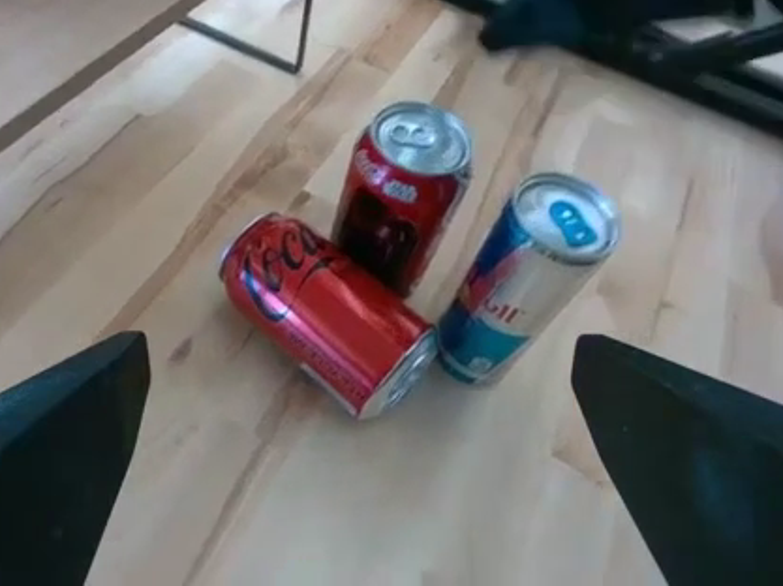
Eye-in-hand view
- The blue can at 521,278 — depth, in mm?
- ~290 millimetres
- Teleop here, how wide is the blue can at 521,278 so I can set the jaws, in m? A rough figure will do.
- ~0.05 metres
